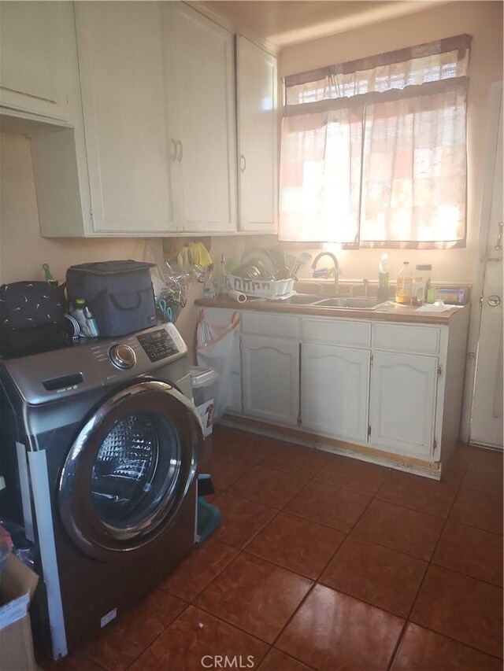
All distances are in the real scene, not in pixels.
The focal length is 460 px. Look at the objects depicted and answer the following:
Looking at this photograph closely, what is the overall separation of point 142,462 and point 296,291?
1.80 m

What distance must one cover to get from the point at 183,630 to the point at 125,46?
7.35ft

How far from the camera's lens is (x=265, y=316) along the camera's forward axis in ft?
8.87

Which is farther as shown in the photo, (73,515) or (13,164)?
(13,164)

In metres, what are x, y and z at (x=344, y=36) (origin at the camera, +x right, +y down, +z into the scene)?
(0.56, -1.82, 2.80)

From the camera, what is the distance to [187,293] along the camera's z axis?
2830 mm

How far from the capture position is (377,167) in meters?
2.74

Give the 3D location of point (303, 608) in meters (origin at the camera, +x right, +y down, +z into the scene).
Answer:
(0.18, 0.94, 1.59)

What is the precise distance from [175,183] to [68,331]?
3.37 ft

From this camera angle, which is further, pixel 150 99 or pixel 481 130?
pixel 481 130

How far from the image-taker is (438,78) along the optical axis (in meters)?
2.55

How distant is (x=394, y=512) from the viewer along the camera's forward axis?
6.90 ft

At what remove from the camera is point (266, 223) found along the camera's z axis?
3.06 meters

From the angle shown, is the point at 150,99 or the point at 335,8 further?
the point at 335,8

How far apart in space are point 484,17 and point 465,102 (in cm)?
42

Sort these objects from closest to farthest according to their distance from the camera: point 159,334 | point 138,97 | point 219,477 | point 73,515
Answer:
1. point 73,515
2. point 159,334
3. point 138,97
4. point 219,477

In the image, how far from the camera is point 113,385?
1.42 meters

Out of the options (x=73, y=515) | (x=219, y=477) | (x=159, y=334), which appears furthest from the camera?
(x=219, y=477)

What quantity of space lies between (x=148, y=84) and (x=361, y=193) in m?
1.39

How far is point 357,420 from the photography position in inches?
98.7

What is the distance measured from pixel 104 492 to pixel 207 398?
41.0 inches

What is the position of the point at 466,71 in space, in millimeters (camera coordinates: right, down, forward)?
(1156, -1426, 2486)

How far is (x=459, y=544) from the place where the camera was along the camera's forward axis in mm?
1884
